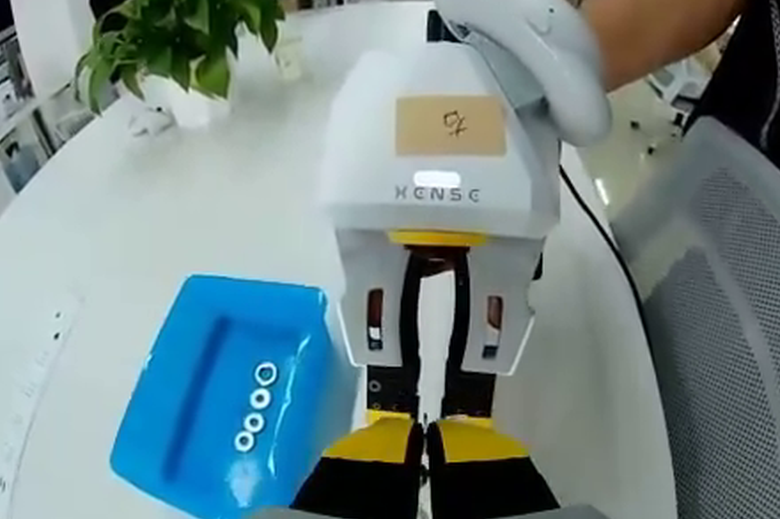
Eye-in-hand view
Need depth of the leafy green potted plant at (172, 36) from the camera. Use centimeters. Around 38.9 centimeters.
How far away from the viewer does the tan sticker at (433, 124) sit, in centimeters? That's 8.4 centimeters.
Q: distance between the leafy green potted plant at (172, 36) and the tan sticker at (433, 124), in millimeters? Looks like 556 millimeters.
